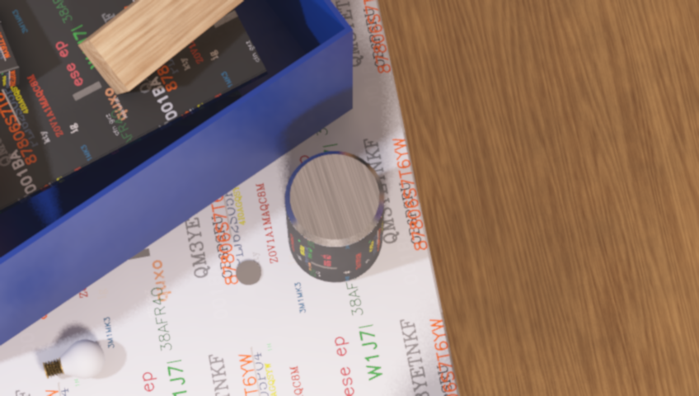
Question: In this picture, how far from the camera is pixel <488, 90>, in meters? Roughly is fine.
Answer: roughly 2.6 m

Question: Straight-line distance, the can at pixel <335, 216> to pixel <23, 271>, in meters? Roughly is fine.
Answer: roughly 0.2 m

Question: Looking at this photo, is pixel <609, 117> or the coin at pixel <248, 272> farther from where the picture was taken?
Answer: pixel <609, 117>

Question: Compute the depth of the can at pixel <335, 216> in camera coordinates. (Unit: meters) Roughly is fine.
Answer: roughly 1.6 m

